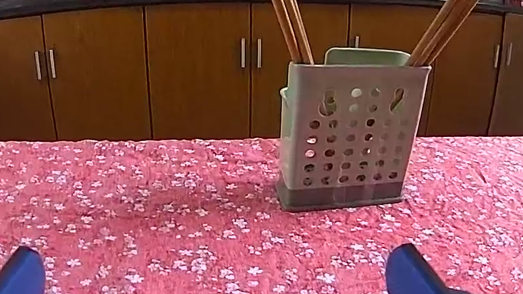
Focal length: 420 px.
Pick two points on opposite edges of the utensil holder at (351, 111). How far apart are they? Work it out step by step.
True size ≈ 15.6 cm
Edges: (350, 205), (357, 48)
Size in the image = √((357 − 350)² + (205 − 48)²) = 157 px
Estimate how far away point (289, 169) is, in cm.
37.9
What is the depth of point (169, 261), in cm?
32.4
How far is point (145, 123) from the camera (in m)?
1.585
